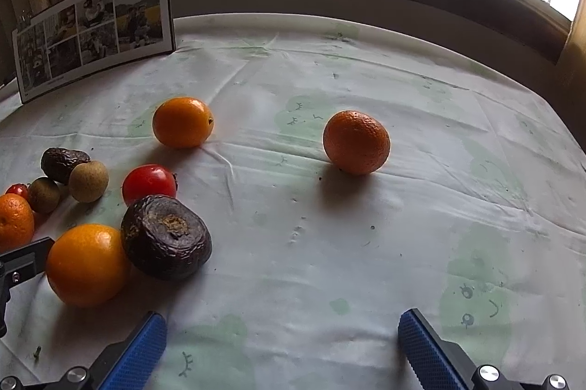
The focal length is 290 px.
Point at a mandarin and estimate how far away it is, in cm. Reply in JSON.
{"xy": [356, 142], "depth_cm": 14.3}
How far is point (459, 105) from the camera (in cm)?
22.6
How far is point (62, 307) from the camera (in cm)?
11.4
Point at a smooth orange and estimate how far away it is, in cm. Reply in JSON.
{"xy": [87, 264], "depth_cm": 9.7}
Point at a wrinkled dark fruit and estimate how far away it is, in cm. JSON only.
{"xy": [166, 237], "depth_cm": 10.9}
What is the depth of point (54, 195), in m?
0.15
